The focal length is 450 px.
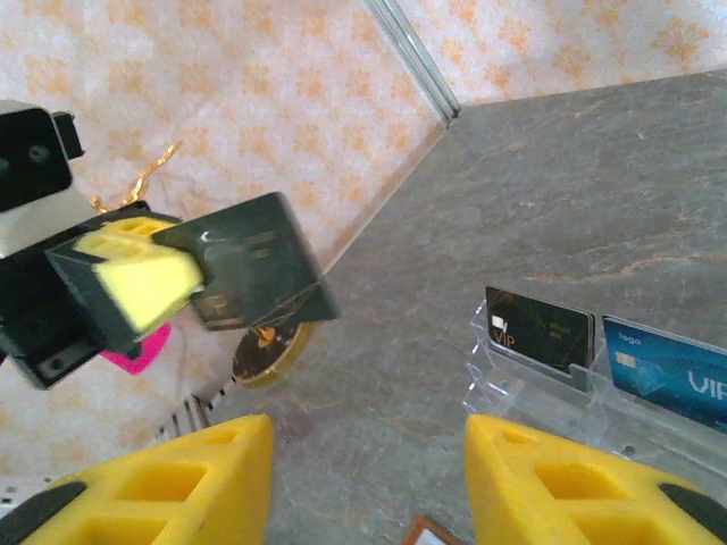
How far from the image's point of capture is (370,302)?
0.615 m

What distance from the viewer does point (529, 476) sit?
6.6 centimetres

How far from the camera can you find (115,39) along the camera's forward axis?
0.611m

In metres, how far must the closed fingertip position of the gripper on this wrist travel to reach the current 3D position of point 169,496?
0.039

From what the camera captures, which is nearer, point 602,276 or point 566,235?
point 602,276

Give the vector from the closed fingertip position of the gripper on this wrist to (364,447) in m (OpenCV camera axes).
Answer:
(-0.005, 0.150, 0.365)

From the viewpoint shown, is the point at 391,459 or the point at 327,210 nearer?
the point at 391,459

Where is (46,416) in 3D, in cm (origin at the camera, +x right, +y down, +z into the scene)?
(-49.3, 22.6, 67.3)

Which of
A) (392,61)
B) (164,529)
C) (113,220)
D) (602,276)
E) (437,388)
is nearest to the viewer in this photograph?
(164,529)

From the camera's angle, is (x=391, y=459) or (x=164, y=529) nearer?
(x=164, y=529)

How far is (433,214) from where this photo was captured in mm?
661

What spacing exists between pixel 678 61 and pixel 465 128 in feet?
1.053

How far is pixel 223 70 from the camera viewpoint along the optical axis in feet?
2.255

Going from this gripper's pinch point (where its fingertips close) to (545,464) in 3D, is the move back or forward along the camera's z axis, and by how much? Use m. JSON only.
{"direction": "back", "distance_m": 0.023}

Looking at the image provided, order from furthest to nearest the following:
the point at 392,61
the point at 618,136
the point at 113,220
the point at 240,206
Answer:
1. the point at 392,61
2. the point at 618,136
3. the point at 113,220
4. the point at 240,206

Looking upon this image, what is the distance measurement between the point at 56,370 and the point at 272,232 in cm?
14.9

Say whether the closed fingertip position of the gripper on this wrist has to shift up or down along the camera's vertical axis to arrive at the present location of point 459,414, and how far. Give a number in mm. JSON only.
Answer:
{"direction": "down", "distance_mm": 101}

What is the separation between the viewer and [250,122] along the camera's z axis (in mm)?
725

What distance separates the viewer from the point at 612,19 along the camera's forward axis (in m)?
0.537

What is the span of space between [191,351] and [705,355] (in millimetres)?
730

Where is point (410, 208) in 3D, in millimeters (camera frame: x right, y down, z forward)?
(68, -97, 716)

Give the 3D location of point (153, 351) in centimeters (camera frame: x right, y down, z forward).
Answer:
(-29.1, 11.2, 59.9)

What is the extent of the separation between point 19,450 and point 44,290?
64.1 centimetres

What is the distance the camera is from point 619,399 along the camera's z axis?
0.845 ft

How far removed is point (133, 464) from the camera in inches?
2.72

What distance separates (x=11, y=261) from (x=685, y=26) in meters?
0.646

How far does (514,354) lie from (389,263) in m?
0.340
